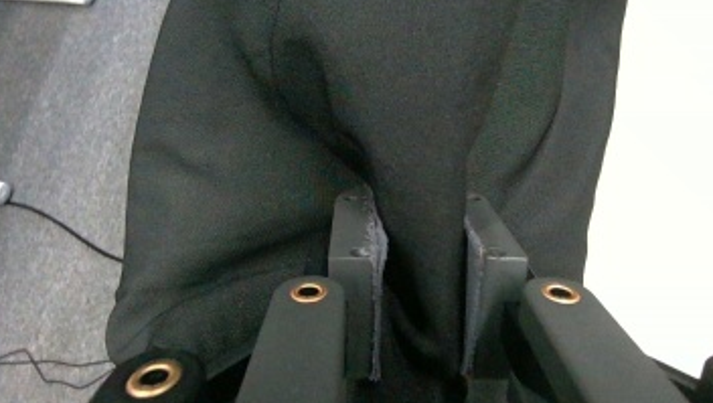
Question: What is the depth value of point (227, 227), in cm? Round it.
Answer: About 10 centimeters

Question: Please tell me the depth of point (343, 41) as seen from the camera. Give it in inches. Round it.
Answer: About 3 inches

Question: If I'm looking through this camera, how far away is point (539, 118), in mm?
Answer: About 102 millimeters

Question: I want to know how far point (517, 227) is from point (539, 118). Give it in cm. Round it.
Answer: About 3 centimeters

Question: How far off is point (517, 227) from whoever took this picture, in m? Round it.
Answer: About 0.11 meters

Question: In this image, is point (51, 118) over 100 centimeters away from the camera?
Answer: Yes

